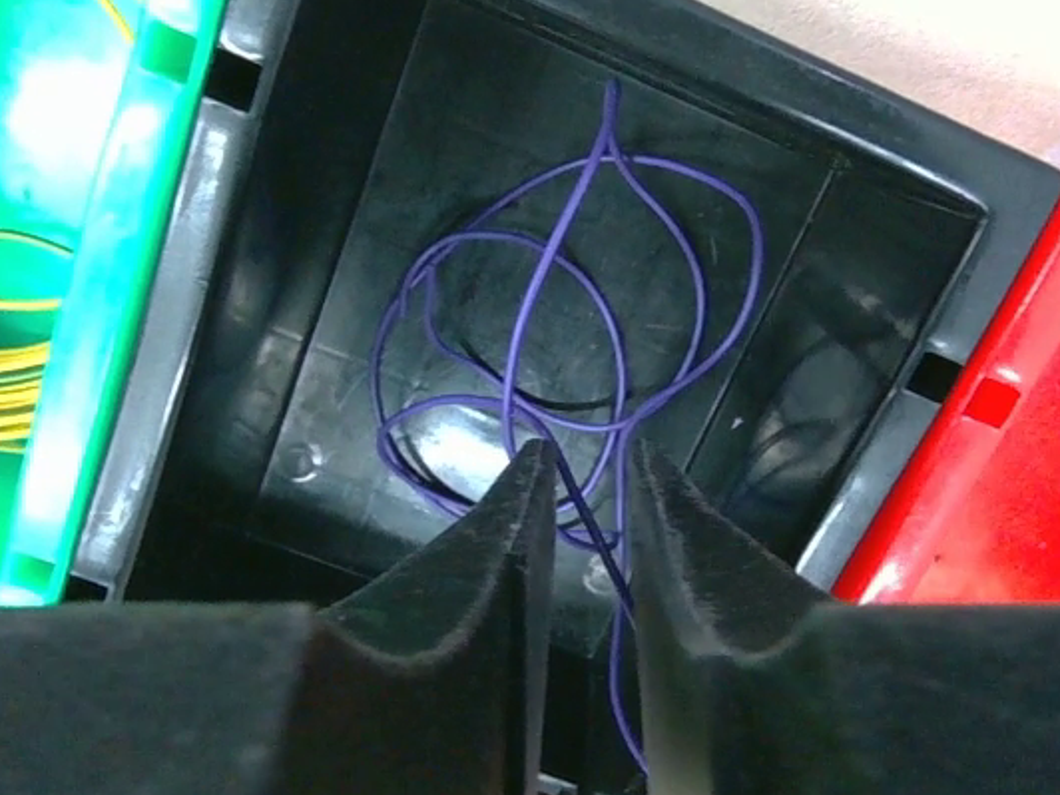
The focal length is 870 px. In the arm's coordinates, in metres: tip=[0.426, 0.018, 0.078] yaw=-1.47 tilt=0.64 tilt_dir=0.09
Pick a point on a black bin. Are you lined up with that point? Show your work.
Black bin: at (433, 32)
Going straight down, the gripper lands at: (591, 358)
Gap right in the picture ≈ -0.035 m
Gap up in the picture ≈ 0.075 m
Picture right, in the arm's axes = (cos(yaw), sin(yaw)) = (cos(-1.47), sin(-1.47)) = (0.101, -0.995)
Picture up, in the arm's axes = (-sin(yaw), cos(yaw)) = (0.995, 0.101)
Move = gap right * picture right + gap up * picture up = -0.035 * (0.101, -0.995) + 0.075 * (0.995, 0.101) = (0.071, 0.042) m
New position = tip + move = (0.426, 0.018) + (0.071, 0.042) = (0.497, 0.060) m
Length of the move = sqrt(0.071^2 + 0.042^2) = 0.082 m
Lined up (within 0.02 m)? 0.082 >= 0.02, so no
